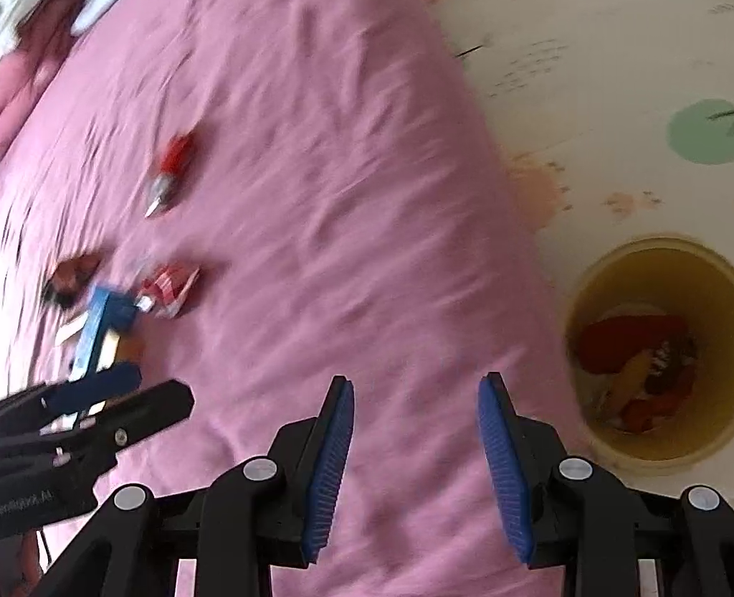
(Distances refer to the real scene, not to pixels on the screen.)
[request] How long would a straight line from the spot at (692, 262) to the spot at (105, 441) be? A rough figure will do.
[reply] ~60 cm.
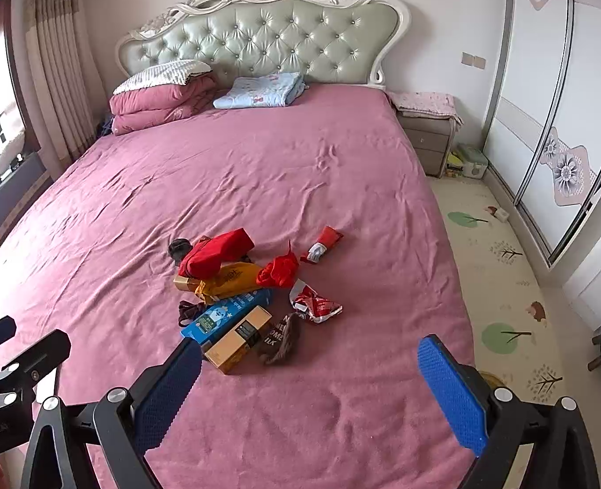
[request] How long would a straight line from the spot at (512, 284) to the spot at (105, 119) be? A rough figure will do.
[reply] ~322 cm.
